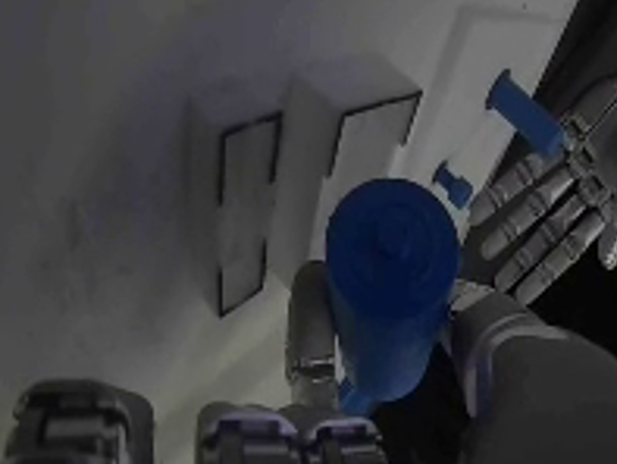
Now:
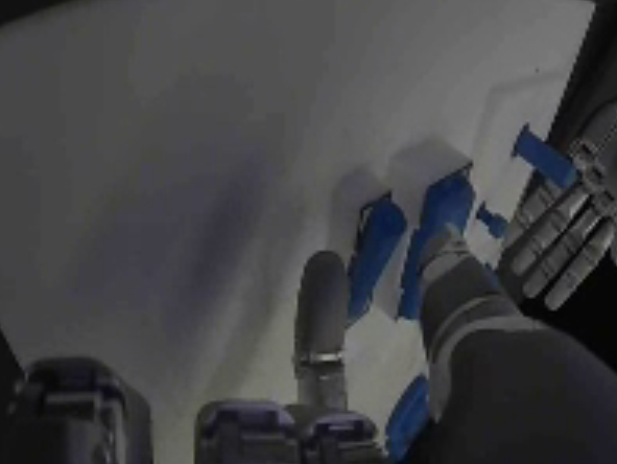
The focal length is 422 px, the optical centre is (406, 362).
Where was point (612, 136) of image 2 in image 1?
[607, 115]
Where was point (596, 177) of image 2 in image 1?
[585, 160]
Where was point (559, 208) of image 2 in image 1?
[539, 190]
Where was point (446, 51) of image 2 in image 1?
out of view
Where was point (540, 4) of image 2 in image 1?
out of view
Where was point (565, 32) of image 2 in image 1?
out of view
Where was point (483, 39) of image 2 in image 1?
out of view
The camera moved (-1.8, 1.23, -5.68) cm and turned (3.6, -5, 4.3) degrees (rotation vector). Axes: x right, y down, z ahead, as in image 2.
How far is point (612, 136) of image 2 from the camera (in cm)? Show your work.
In image 1: (607, 115)
Lens distortion: too large to triangulate
Depth by eye ≈ 35.1 cm
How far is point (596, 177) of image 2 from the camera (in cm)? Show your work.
In image 1: (585, 160)
Lens distortion: too large to triangulate
Depth by eye ≈ 36.3 cm
